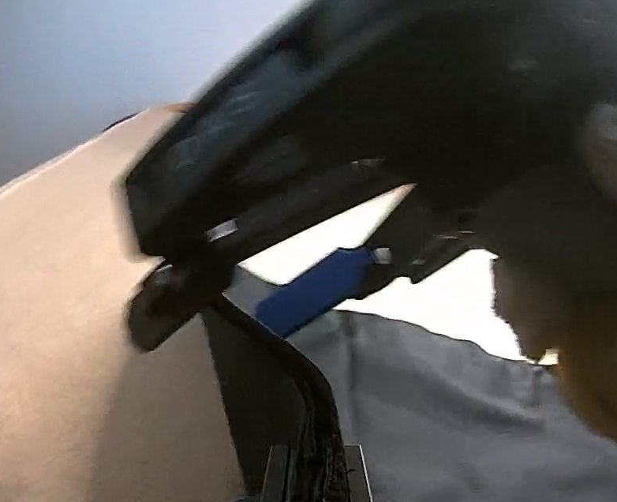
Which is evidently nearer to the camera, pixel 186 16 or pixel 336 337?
pixel 336 337

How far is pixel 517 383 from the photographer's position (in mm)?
264

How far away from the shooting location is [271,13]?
21.73 inches

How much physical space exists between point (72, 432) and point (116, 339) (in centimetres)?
5.5

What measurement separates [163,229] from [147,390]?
108mm

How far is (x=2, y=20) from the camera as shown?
0.558 meters

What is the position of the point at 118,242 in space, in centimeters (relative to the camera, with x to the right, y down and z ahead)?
(-10.9, -0.8, 26.8)

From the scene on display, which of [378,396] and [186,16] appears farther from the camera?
[186,16]

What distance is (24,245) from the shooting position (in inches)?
9.40

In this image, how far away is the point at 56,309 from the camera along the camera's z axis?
0.677 ft

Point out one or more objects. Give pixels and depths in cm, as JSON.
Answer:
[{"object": "towel", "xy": [10, 347], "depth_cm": 17.7}, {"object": "pants", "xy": [484, 442], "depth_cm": 21.0}]

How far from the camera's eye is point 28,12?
552 millimetres

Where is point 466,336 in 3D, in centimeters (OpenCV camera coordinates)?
(9.9, 5.1, 29.0)

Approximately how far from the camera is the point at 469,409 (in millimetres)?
228

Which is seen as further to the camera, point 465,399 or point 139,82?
point 139,82

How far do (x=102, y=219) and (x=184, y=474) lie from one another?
0.597ft

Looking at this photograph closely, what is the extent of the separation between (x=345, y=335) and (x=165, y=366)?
9.1cm

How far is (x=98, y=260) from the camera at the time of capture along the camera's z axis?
247 mm
